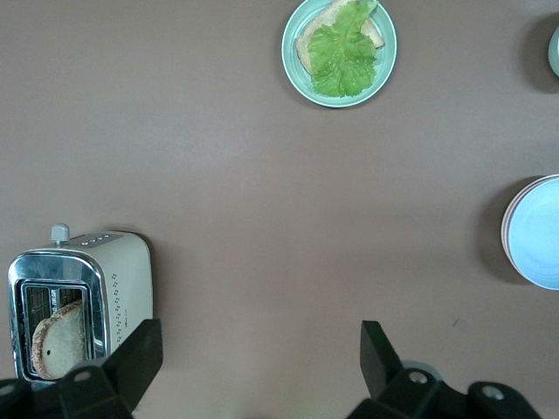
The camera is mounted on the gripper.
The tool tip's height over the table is forty-nine centimetres.
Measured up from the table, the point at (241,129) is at zero centimetres.
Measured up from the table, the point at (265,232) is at zero centimetres.
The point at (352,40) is four centimetres above the table.
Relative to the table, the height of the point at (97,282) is eighteen centimetres.
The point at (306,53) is three centimetres above the table.
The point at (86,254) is sixteen centimetres above the table.
